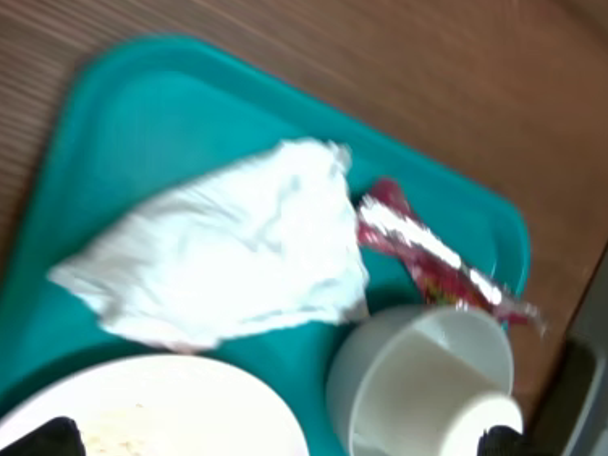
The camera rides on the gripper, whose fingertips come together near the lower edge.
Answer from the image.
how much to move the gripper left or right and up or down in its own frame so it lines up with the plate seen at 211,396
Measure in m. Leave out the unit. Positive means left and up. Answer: (0.037, -0.109)
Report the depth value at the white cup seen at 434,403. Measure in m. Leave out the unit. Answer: 0.260
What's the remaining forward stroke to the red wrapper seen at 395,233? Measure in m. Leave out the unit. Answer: 0.208
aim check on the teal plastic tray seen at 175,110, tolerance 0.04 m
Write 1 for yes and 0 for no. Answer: 0
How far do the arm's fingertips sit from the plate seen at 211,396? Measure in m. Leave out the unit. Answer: 0.182
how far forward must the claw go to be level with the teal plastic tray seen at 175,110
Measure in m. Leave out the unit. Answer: 0.182
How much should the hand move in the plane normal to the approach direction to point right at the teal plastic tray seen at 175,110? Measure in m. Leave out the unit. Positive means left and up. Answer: (0.050, 0.027)
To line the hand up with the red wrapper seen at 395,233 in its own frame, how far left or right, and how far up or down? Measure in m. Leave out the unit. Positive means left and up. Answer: (-0.065, -0.047)
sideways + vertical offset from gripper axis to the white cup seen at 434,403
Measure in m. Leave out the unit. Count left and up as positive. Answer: (-0.075, -0.106)
